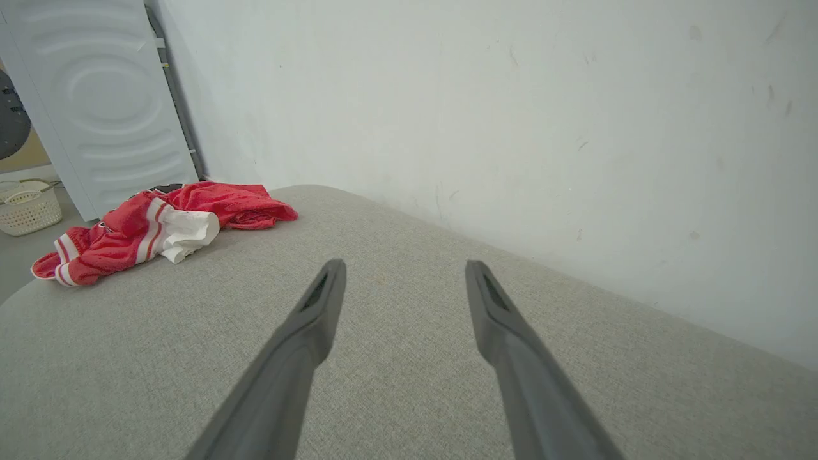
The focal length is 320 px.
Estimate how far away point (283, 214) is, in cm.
45.6
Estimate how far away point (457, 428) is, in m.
0.193
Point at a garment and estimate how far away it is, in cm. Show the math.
Pixel: (169, 221)
Opposite edges: (150, 190), (169, 259)
Apparent size = sqrt((169 - 150)^2 + (259 - 190)^2) = 72 px
Actual size: about 8.3 cm
Distance from the camera = focal length * actual size / apparent size = 320 * 8.3 / 72 = 36.9 cm
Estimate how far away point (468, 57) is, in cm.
48.0
